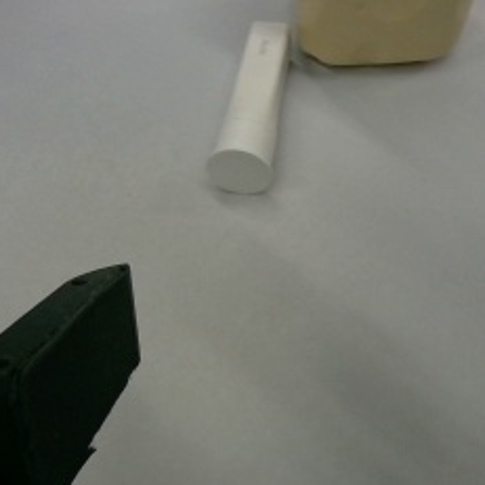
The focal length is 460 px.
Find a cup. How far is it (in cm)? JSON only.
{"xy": [385, 30], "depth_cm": 20.5}
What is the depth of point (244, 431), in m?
0.147
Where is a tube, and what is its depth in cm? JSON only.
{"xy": [252, 112], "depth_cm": 18.6}
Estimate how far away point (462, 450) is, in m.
0.143
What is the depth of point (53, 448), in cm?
6.5
